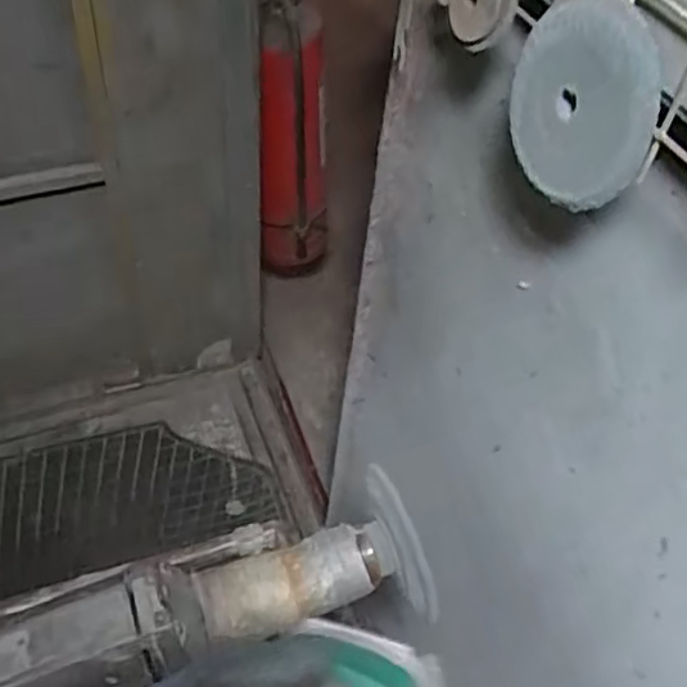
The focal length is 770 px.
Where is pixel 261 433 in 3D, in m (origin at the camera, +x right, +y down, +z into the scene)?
(-0.171, 0.187, 1.600)

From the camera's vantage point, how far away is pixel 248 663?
0.286 meters

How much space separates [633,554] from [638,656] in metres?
0.085

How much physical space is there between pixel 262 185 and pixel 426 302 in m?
0.773

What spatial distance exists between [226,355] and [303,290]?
41.9 centimetres

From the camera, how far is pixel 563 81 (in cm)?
42.8

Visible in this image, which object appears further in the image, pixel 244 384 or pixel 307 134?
pixel 244 384

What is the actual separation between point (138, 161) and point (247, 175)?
210 mm

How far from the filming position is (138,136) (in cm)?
139.8

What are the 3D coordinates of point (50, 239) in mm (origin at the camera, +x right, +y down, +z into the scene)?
(-498, -177, 1293)

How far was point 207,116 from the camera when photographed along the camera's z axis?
135.8 centimetres

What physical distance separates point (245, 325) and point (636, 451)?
1.214 m

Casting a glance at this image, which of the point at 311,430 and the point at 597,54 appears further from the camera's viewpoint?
the point at 311,430

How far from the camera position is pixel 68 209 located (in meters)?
1.368

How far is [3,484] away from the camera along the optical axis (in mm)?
1461

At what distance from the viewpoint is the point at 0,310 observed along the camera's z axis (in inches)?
54.67

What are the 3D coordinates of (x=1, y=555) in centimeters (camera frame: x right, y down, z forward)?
(-63.6, 39.4, 142.2)

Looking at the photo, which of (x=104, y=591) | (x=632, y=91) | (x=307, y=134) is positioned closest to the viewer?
(x=632, y=91)

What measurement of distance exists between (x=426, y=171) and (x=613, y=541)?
0.350 metres

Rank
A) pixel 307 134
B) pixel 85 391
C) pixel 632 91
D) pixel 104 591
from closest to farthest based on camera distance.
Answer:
pixel 632 91
pixel 104 591
pixel 307 134
pixel 85 391

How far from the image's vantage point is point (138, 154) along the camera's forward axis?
143.9 centimetres

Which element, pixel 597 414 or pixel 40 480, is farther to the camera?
pixel 40 480

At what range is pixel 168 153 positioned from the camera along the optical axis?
1.446m
